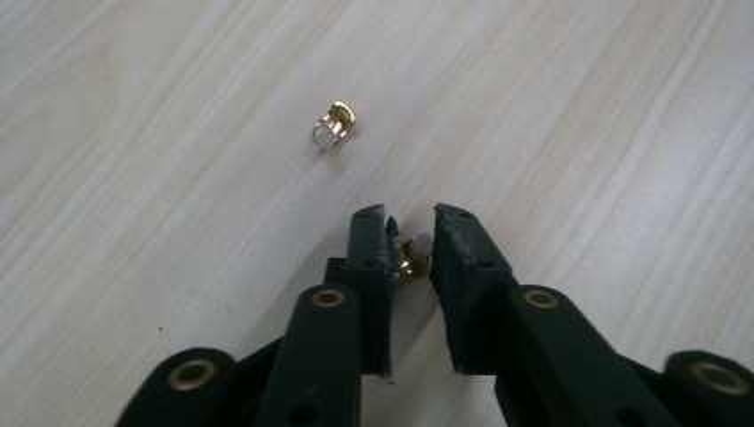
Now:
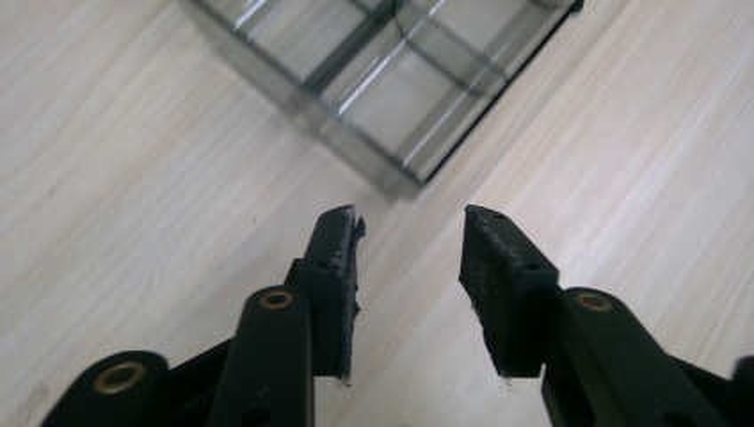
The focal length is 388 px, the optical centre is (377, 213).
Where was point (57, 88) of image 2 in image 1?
out of view
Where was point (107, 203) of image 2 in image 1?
out of view
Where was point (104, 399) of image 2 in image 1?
on the gripper
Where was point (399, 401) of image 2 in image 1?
[328, 84]
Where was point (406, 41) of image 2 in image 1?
out of view
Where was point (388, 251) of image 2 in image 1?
out of view
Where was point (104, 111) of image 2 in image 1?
out of view
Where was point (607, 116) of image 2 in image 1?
out of view
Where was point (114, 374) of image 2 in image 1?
on the gripper
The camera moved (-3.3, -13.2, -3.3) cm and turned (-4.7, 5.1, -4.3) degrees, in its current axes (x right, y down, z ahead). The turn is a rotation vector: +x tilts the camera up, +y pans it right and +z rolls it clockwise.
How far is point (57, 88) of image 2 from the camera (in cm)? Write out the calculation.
In image 1: out of view, so can't triangulate
Depth by eye ≈ 17.1 cm
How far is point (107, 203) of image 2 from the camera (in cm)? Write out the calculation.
In image 1: out of view, so can't triangulate
Depth by eye ≈ 16.4 cm
